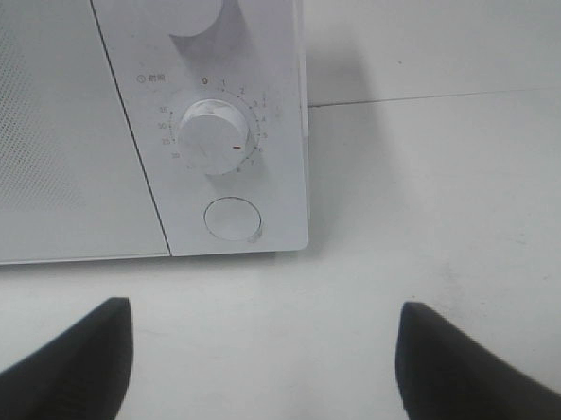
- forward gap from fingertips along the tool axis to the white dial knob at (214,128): 0.137 m.
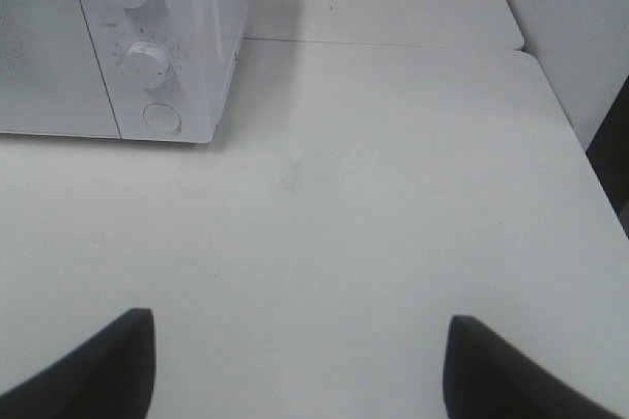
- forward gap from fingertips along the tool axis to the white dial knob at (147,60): 0.363 m.
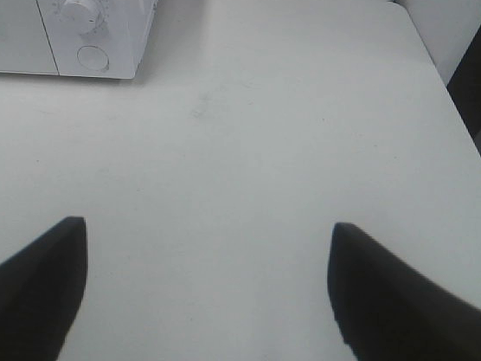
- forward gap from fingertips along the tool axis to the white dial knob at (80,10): 0.363 m.
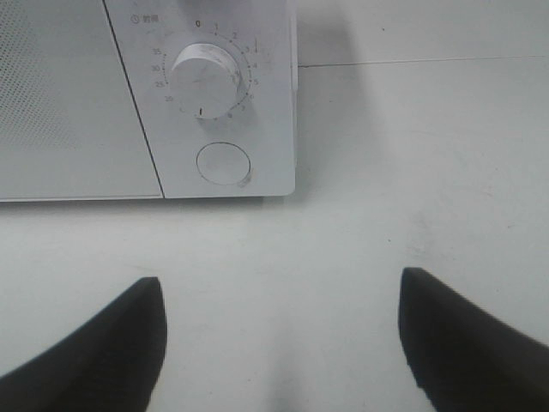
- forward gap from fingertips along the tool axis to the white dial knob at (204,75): 0.129 m.
